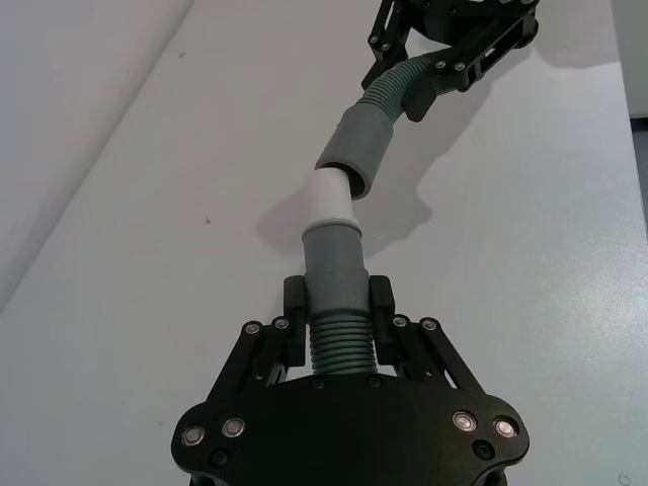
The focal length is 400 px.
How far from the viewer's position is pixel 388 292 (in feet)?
0.483

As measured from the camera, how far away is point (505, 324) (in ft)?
0.813

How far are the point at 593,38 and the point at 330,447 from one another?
1.411 feet

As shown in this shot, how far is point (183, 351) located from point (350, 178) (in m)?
0.164

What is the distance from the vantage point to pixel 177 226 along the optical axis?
32.6cm

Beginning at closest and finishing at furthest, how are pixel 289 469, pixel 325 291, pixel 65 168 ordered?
pixel 289 469, pixel 325 291, pixel 65 168

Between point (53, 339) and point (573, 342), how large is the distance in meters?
0.342

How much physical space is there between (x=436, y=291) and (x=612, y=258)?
117mm

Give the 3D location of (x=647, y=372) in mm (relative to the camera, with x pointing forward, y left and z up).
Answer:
(223, -184, -72)

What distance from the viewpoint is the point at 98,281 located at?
11.83 inches

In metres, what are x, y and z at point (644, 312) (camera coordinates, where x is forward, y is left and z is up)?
(0.241, -0.196, -0.041)

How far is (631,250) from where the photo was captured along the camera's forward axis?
0.853 feet

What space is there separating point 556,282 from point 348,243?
6.99 inches

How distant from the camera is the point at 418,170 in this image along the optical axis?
32.0cm

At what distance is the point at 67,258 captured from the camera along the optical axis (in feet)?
1.039

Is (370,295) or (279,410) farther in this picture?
(370,295)

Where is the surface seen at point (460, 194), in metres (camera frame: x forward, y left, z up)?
(0.302, -0.104, 0.038)

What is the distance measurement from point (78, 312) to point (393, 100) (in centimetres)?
26.0

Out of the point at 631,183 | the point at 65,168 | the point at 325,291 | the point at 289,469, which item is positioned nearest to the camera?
the point at 289,469

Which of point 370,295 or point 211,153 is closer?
point 370,295

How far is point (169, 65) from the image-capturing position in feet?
1.541

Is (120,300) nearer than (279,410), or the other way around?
(279,410)

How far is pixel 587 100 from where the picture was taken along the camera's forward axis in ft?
1.062
